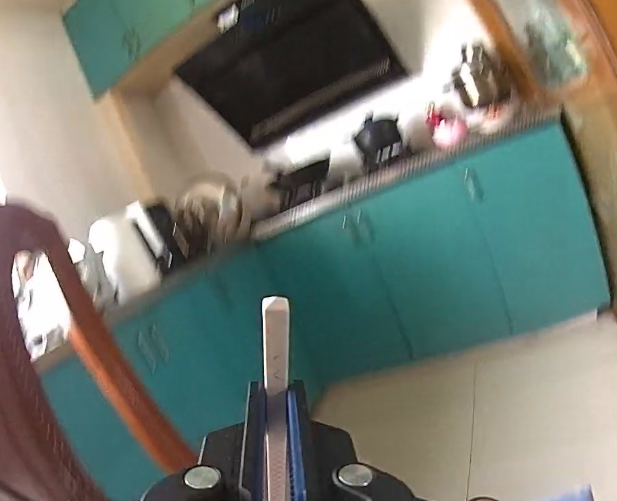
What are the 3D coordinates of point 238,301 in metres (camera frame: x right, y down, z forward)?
(-0.250, 0.181, 1.485)

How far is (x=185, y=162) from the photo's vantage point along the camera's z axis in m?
2.263

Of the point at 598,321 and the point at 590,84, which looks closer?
the point at 590,84

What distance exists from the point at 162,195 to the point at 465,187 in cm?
140.5

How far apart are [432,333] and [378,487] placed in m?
1.595

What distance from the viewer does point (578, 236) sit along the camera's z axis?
1277mm

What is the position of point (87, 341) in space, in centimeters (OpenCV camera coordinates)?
(-23.4, 9.4, 39.6)

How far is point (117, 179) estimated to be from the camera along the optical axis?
186.5 centimetres

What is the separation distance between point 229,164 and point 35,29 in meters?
1.342

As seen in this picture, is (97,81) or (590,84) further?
(97,81)

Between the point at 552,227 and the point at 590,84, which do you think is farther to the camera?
the point at 552,227

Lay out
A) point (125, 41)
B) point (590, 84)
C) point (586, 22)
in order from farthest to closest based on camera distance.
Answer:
point (125, 41) → point (590, 84) → point (586, 22)

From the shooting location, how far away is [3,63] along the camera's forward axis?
141.9 cm

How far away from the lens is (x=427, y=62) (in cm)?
174.1

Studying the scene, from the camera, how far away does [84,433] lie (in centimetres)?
79.4

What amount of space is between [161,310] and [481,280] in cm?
109.9

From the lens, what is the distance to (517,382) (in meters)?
1.252

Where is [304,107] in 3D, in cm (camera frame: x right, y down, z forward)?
(-1.4, -67.6, 191.0)

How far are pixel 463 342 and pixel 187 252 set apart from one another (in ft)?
3.691

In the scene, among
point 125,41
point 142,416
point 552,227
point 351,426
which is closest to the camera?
point 142,416

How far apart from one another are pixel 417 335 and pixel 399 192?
0.559 meters

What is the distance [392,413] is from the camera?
4.720ft

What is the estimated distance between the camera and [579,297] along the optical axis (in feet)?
4.354
